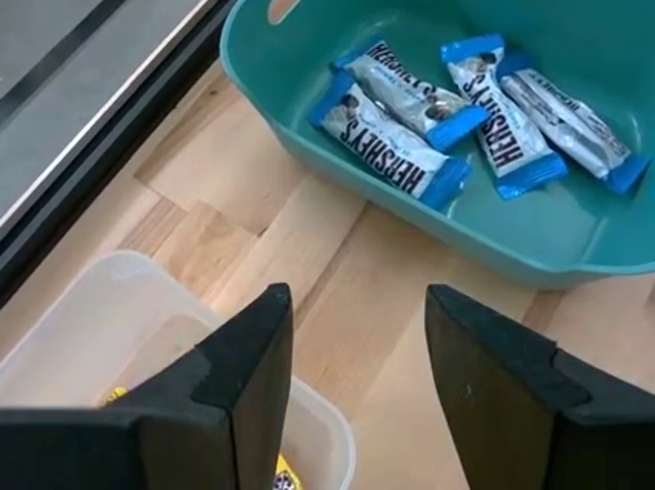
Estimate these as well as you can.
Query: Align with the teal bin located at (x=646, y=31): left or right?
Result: Right.
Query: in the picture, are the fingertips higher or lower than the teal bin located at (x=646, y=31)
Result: Lower.
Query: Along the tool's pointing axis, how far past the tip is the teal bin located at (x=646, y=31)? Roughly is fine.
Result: 6 in.
